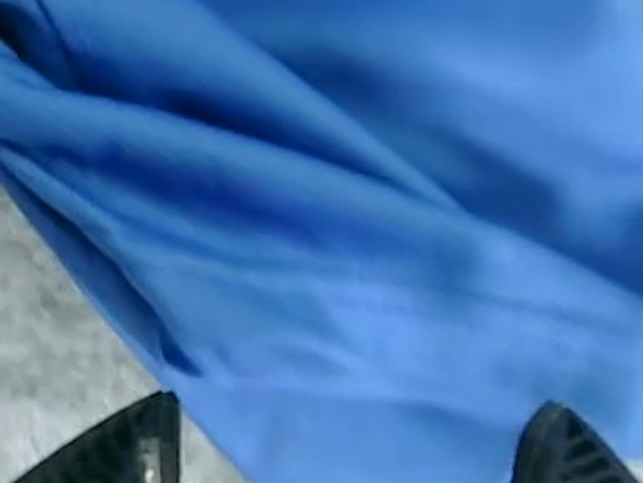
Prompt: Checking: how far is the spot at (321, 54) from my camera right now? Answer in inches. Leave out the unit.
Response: 5.8

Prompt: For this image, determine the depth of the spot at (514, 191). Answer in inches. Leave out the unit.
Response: 6.2

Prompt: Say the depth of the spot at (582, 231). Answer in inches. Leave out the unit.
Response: 6.5

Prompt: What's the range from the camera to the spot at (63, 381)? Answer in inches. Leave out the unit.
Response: 6.2

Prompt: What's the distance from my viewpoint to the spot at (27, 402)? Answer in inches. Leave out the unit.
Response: 6.1

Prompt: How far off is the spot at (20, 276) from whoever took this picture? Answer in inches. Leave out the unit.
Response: 5.9

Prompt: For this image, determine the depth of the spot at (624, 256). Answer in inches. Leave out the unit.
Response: 6.6

